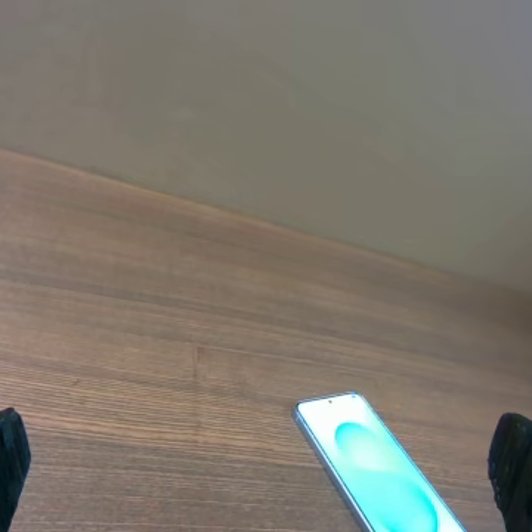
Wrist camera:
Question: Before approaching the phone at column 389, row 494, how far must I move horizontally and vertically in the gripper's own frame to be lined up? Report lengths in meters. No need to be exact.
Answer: 0.08 meters right; 0.21 meters down.

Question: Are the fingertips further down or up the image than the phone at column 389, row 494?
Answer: Up.

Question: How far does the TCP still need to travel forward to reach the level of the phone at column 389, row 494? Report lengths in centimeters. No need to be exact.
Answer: Approximately 15 centimeters.

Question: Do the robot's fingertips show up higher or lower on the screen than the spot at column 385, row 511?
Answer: Higher.

